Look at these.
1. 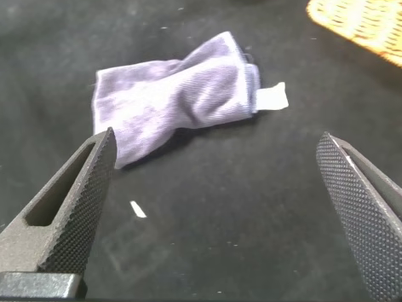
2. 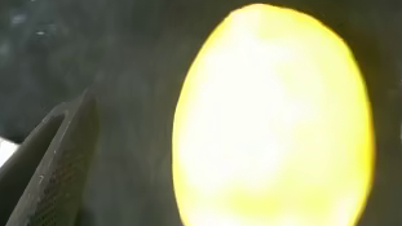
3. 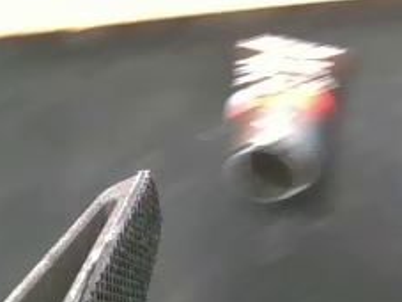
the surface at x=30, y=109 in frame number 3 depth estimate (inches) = 14.4
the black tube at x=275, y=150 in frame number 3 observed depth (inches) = 12.4
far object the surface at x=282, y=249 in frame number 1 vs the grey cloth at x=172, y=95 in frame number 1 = grey cloth at x=172, y=95 in frame number 1
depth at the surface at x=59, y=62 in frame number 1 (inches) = 14.3
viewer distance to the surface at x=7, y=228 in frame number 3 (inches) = 12.7
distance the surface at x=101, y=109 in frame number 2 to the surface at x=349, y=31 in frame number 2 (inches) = 3.7
